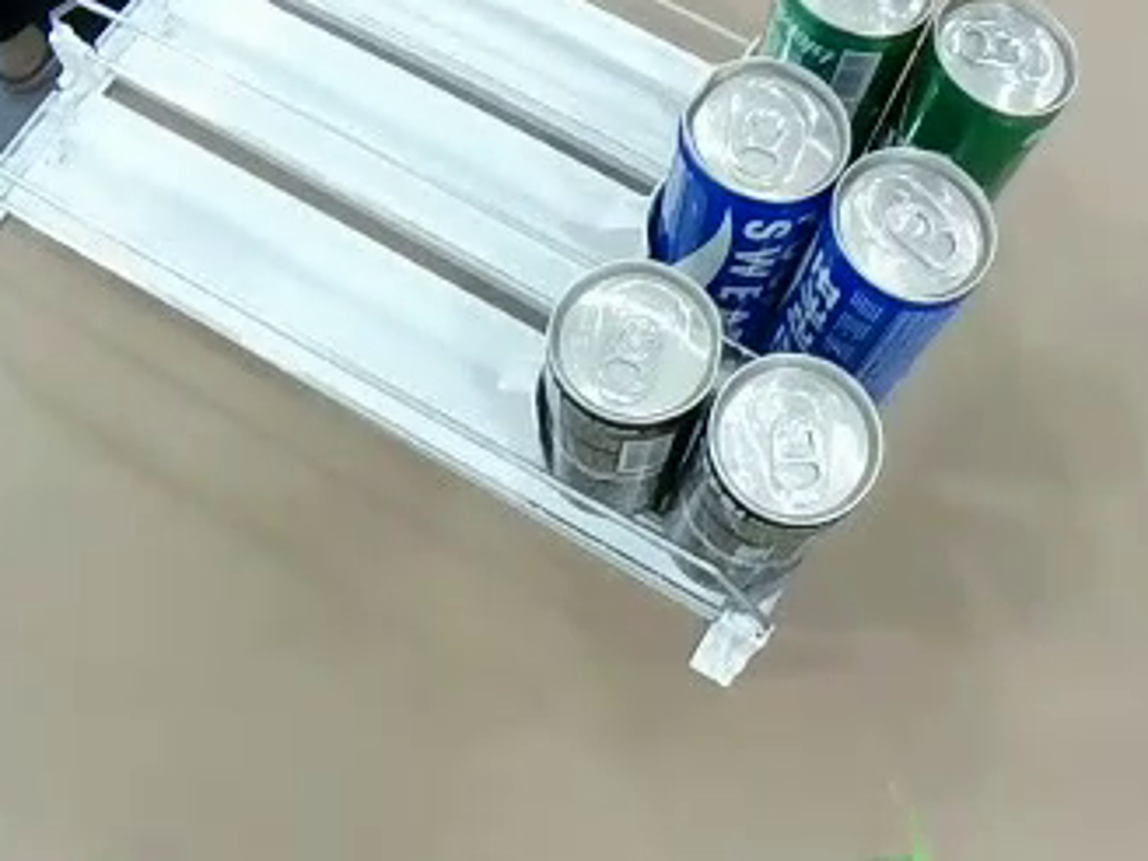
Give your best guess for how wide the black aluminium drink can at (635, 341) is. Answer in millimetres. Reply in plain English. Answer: Side to side, the width of the black aluminium drink can at (635, 341) is about 48 mm.
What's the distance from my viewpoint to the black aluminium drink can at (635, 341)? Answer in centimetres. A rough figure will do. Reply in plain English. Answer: Looking through the camera, the black aluminium drink can at (635, 341) is about 36 cm away.
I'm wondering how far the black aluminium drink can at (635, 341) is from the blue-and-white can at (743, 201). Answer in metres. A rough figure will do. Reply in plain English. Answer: Straight-line distance, the blue-and-white can at (743, 201) to the black aluminium drink can at (635, 341): 0.05 m.
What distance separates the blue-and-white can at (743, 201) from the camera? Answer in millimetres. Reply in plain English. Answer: In this image, the depth of the blue-and-white can at (743, 201) is roughly 363 mm.
